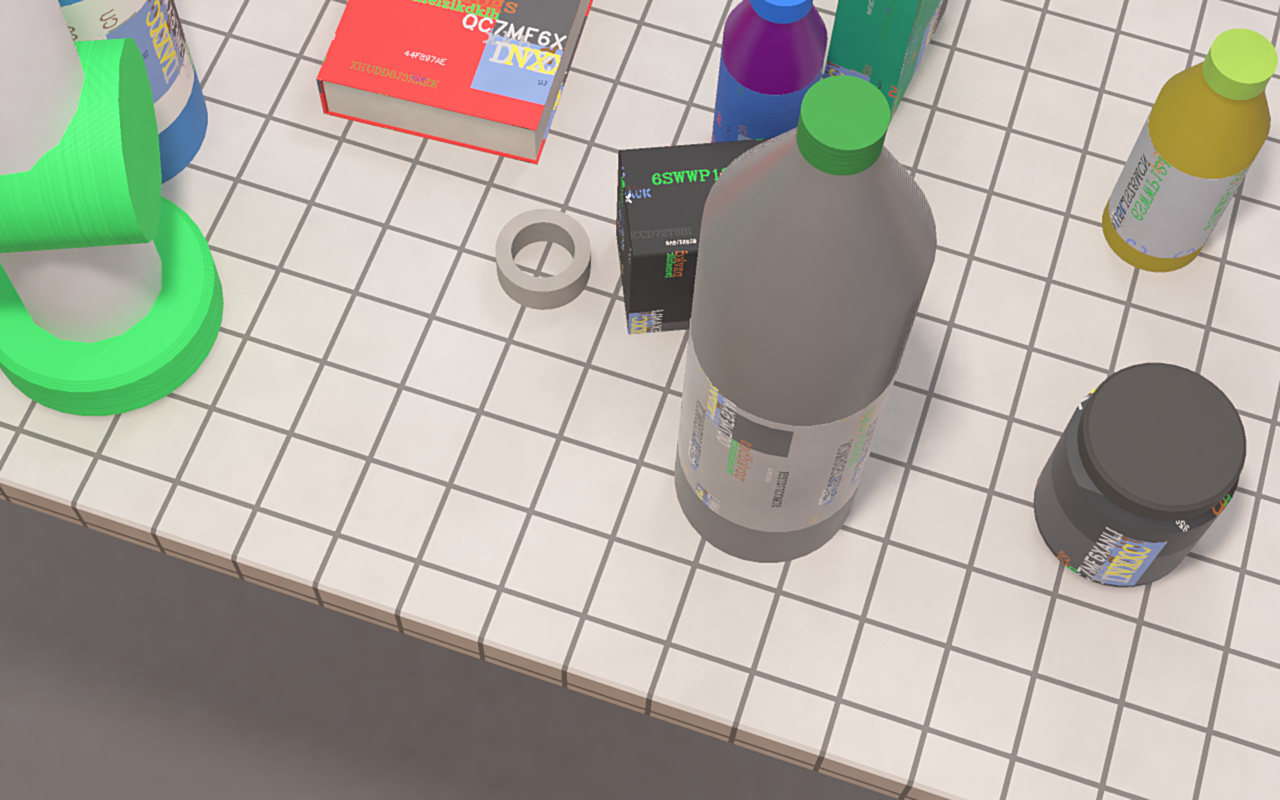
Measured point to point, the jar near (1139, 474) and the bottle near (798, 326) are 0.21 m apart.
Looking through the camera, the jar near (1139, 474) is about 0.82 m away.
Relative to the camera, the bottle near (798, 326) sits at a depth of 0.68 m.
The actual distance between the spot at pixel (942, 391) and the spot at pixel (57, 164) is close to 0.43 m.
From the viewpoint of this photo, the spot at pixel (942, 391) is 0.94 m away.
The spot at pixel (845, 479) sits 0.83 m from the camera.
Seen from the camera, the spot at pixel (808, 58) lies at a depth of 0.90 m.
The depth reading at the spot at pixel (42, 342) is 0.90 m.
